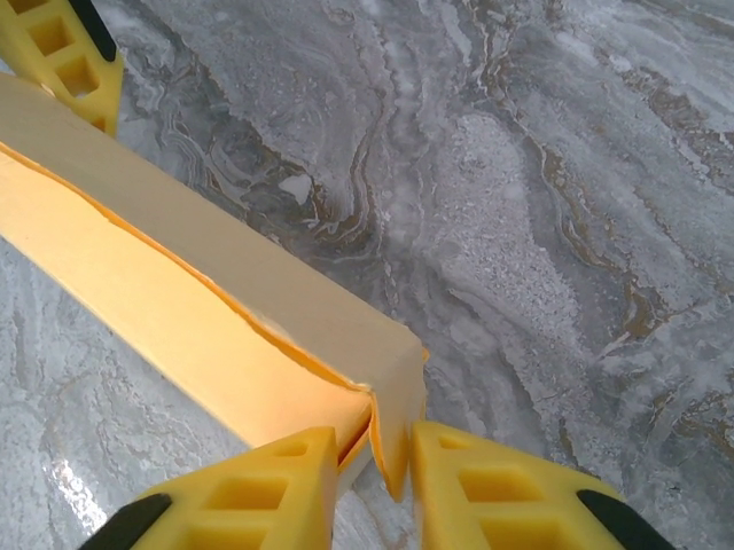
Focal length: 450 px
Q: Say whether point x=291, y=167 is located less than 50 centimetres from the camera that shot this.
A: Yes
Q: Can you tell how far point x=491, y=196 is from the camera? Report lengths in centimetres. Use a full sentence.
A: The depth of point x=491, y=196 is 26.0 centimetres.
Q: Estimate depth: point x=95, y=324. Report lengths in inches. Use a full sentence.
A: The distance from the camera to point x=95, y=324 is 9.3 inches.
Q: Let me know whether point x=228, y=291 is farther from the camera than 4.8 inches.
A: No
